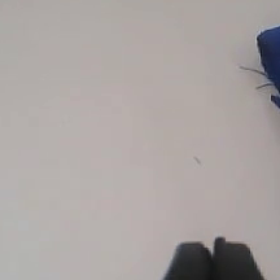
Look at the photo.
The distance from the camera to the spot at [170, 25] is 46.3 centimeters.
The camera sees the spot at [238, 213] at a depth of 36.4 centimeters.
Depth-wise, of the spot at [250, 156] and the spot at [165, 4], the nearer is the spot at [250, 156].
